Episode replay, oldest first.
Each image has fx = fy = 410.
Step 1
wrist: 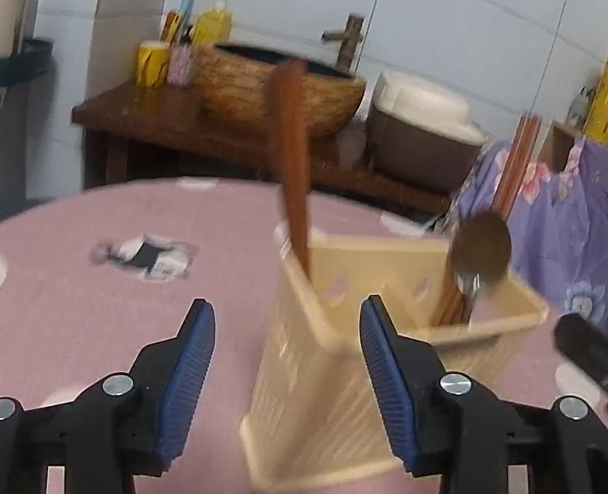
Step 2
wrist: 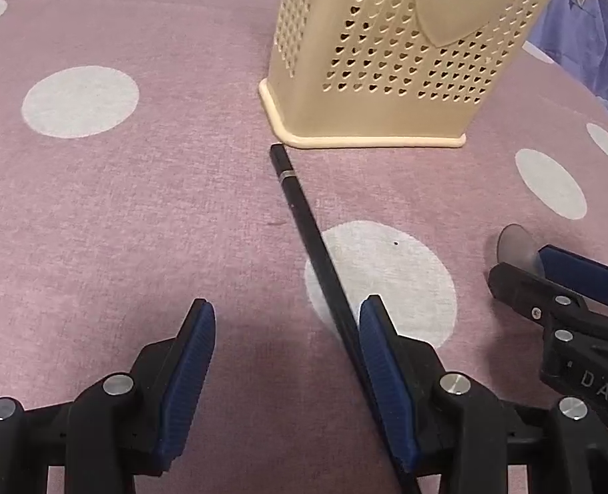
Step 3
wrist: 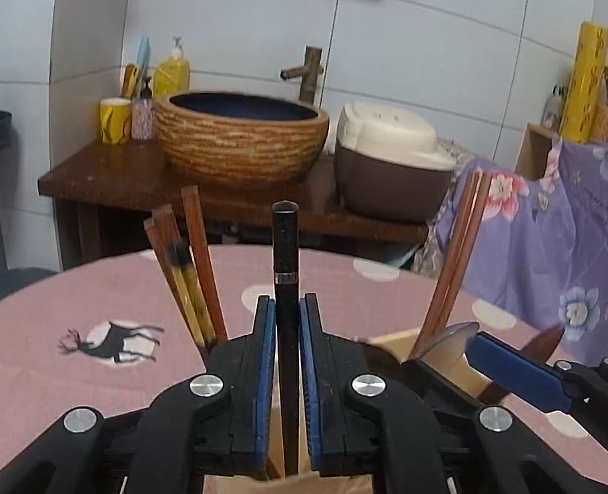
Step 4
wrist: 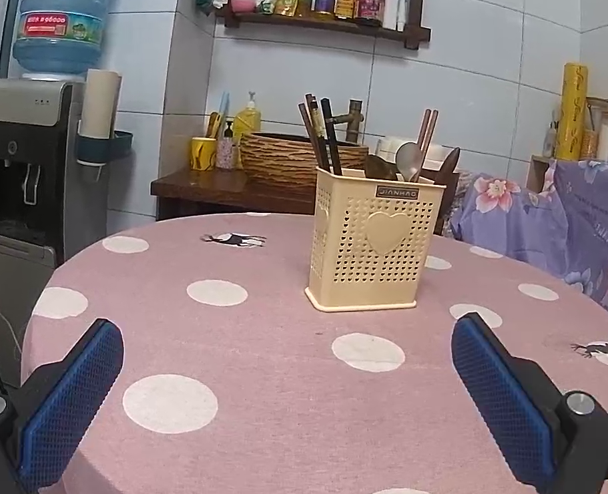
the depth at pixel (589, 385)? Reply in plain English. Around 33 centimeters.
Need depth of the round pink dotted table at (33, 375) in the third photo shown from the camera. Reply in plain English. It's about 31 centimeters away.
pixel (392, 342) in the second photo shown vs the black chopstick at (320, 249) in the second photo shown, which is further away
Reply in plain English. The black chopstick at (320, 249) in the second photo shown is farther.
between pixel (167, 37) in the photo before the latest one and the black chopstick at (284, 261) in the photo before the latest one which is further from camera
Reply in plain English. The farther one is pixel (167, 37) in the photo before the latest one.
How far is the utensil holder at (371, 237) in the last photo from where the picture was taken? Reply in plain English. Around 44 centimeters.
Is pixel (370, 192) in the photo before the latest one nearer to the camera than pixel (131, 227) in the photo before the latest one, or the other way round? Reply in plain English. Pixel (370, 192) in the photo before the latest one, by the look of it.
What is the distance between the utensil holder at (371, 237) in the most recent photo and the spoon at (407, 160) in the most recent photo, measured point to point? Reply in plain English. About 10 centimeters apart.
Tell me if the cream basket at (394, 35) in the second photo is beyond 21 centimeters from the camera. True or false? false
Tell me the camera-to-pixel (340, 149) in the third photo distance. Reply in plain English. Maybe 74 centimeters.
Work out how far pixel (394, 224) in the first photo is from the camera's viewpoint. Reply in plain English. 61 centimeters from the camera.
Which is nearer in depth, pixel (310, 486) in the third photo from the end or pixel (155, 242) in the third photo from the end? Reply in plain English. It's pixel (310, 486) in the third photo from the end.
